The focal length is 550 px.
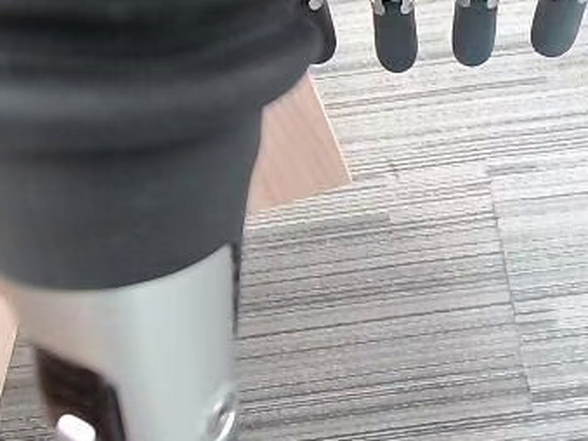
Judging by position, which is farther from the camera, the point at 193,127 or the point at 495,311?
the point at 495,311

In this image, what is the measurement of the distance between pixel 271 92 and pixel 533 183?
60.0 cm

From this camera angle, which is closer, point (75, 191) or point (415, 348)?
point (75, 191)

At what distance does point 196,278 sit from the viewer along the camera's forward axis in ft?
0.231

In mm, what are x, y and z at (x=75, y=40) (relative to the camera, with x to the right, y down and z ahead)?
(-19, -16, 52)

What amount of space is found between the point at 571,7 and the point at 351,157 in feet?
1.673

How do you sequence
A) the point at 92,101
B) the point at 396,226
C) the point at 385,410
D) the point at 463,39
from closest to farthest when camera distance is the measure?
1. the point at 92,101
2. the point at 463,39
3. the point at 385,410
4. the point at 396,226

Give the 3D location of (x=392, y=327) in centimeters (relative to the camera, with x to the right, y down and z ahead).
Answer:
(10.4, 11.2, 56.7)

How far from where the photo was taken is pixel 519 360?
1.726ft

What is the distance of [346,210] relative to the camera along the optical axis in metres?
0.630

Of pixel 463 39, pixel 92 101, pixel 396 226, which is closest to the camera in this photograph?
pixel 92 101

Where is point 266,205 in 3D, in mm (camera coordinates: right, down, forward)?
(-31, -17, 636)

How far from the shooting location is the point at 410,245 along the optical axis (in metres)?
0.597

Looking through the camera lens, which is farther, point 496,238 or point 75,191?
point 496,238

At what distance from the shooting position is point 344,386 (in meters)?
0.555

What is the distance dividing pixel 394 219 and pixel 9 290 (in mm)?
562

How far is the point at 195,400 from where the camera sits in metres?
0.078

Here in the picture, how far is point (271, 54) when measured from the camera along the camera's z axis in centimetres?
6.0

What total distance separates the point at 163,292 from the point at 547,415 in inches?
21.05

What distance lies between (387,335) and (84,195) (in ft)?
1.749

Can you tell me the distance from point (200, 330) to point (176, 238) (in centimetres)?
1.5

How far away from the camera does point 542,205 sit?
0.582 meters

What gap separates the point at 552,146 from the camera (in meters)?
0.606
